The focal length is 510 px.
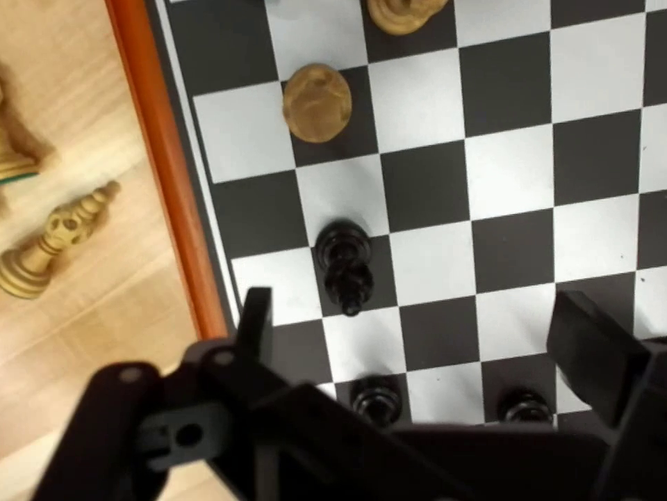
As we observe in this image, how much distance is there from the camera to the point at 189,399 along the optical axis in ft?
0.35

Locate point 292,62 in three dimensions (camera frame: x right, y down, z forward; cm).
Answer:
(-1.8, -8.1, 22.0)

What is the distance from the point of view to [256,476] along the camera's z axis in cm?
9.9

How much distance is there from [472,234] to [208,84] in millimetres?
140

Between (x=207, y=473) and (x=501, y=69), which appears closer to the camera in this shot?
(x=501, y=69)

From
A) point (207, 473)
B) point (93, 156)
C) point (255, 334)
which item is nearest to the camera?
point (255, 334)

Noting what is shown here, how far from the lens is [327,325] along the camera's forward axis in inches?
10.35

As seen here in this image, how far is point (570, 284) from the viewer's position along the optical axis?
0.841ft

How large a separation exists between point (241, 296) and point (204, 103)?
95 mm

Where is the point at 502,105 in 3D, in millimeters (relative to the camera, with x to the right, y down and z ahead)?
(74, -64, 227)

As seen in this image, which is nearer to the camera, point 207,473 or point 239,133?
point 239,133

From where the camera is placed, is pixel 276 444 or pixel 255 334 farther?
pixel 255 334

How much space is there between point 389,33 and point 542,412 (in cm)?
20.2

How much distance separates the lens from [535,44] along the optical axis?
0.22 m

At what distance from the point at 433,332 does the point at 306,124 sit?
0.15 metres

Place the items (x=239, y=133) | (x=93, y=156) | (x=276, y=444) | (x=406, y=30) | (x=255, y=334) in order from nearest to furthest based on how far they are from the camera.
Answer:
(x=276, y=444) < (x=255, y=334) < (x=406, y=30) < (x=239, y=133) < (x=93, y=156)

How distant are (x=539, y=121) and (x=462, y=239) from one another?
0.06m

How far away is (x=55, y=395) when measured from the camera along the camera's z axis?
0.30 meters

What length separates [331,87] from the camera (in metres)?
0.17

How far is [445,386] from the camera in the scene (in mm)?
275

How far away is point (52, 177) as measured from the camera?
10.14 inches

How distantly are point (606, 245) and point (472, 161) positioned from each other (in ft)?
0.26

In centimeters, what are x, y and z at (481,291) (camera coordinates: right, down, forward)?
(7.4, 2.1, 25.7)
